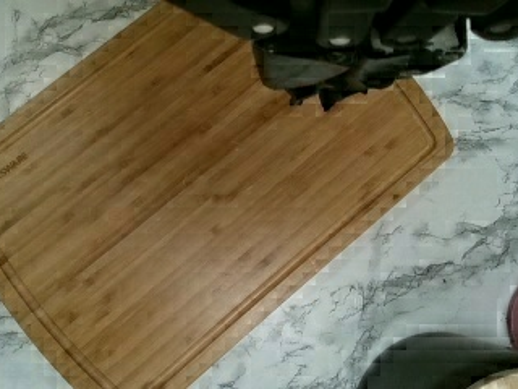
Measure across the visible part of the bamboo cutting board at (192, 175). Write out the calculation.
True size ≈ 29.4 cm
Edge pixels: (90, 57), (292, 291)
Size in the image = √((292 − 90)² + (291 − 57)²) = 309 px
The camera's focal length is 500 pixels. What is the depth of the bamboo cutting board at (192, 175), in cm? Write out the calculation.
Distance = focal length × true size ÷ size in the image = 500 × 29.4 ÷ 309 = 47.6 cm
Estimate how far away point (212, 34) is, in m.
0.488
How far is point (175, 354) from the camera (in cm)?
44.3
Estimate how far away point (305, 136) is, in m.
0.470
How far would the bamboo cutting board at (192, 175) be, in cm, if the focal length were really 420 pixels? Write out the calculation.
Distance = focal length × true size ÷ size in the image = 420 × 29.4 ÷ 309 = 40.0 cm
